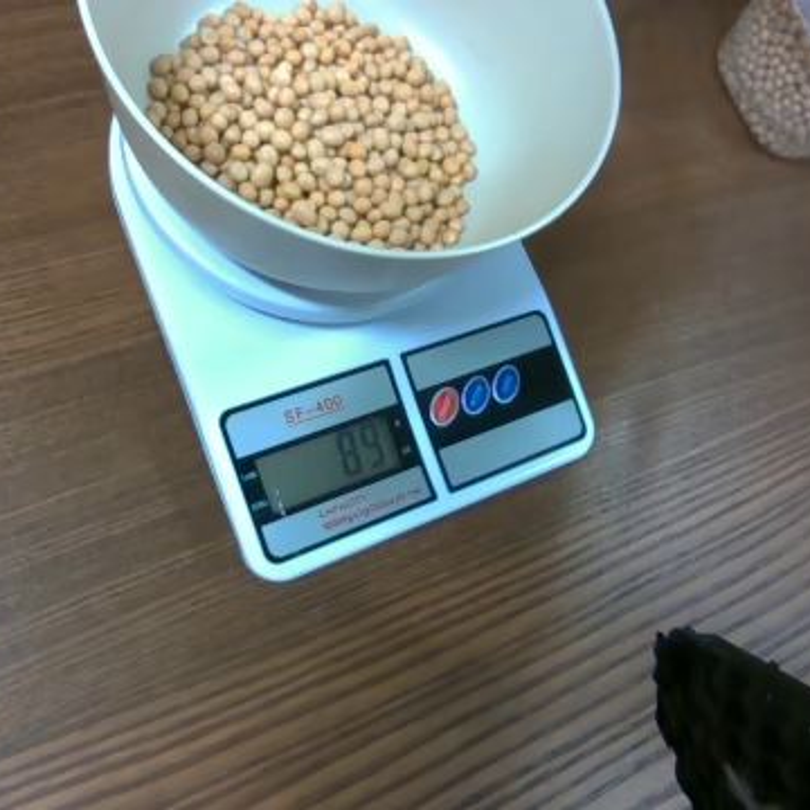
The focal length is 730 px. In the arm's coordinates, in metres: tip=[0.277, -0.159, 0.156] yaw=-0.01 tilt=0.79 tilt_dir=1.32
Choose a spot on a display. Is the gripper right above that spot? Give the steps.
Display: at (307, 471)
Going straight down, the gripper lands at: (219, 647)
Gap right in the image ≈ 0.025 m
Gap up in the image ≈ 0.059 m
Image right, in the arm's axes = (cos(yaw), sin(yaw)) = (cos(-0.01), sin(-0.01)) = (1.000, -0.010)
Image up, in the arm's axes = (-sin(yaw), cos(yaw)) = (0.010, 1.000)
Move = gap right * image right + gap up * image up = 0.025 * (1.000, -0.010) + 0.059 * (0.010, 1.000) = (0.026, 0.059) m
Goal = tip + move = (0.277, -0.159) + (0.026, 0.059) = (0.303, -0.100) m
Distance to move = sqrt(0.026^2 + 0.059^2) = 0.064 m
Lined up (within 0.02 m)? 0.064 >= 0.02, so no
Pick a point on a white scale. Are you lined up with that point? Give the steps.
White scale: at (383, 406)
Going straight down, the gripper lands at: (219, 647)
Gap right in the image ≈ 0.053 m
Gap up in the image ≈ 0.085 m
Image right, in the arm's axes = (cos(yaw), sin(yaw)) = (cos(-0.01), sin(-0.01)) = (1.000, -0.010)
Image up, in the arm's axes = (-sin(yaw), cos(yaw)) = (0.010, 1.000)
Move = gap right * image right + gap up * image up = 0.053 * (1.000, -0.010) + 0.085 * (0.010, 1.000) = (0.054, 0.084) m
Goal = tip + move = (0.277, -0.159) + (0.054, 0.084) = (0.331, -0.075) m
Distance to move = sqrt(0.054^2 + 0.084^2) = 0.100 m
Lined up (within 0.02 m)? 0.100 >= 0.02, so no
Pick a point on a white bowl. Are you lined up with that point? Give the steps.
White bowl: at (523, 55)
Going straight down, the gripper lands at: (219, 647)
Gap right in the image ≈ 0.091 m
Gap up in the image ≈ 0.205 m
Image right, in the arm's axes = (cos(yaw), sin(yaw)) = (cos(-0.01), sin(-0.01)) = (1.000, -0.010)
Image up, in the arm's axes = (-sin(yaw), cos(yaw)) = (0.010, 1.000)
Move = gap right * image right + gap up * image up = 0.091 * (1.000, -0.010) + 0.205 * (0.010, 1.000) = (0.093, 0.204) m
Goal = tip + move = (0.277, -0.159) + (0.093, 0.204) = (0.370, 0.045) m
Distance to move = sqrt(0.093^2 + 0.204^2) = 0.224 m
Lined up (within 0.02 m)? 0.224 >= 0.02, so no
